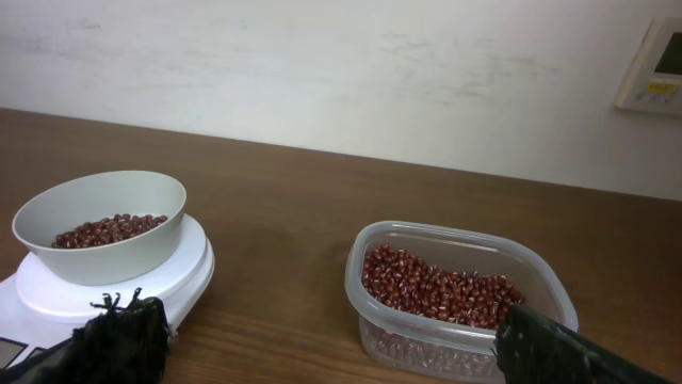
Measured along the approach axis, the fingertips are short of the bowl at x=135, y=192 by 9.1 in.
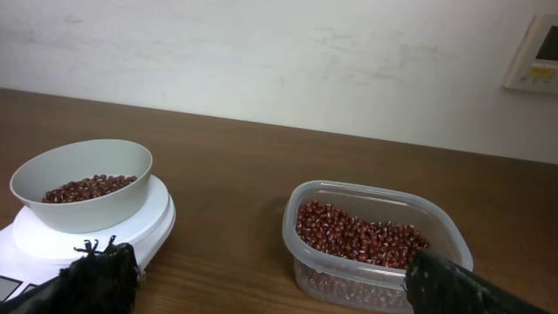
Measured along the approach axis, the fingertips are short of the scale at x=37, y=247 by 4.9 in.
